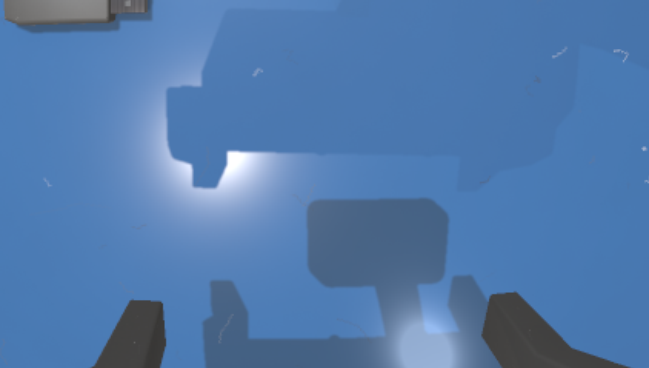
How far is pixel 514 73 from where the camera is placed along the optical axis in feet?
0.619

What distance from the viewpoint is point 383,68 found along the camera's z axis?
0.184 meters

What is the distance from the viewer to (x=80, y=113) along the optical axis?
0.584 feet

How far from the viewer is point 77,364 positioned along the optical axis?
21.3 centimetres
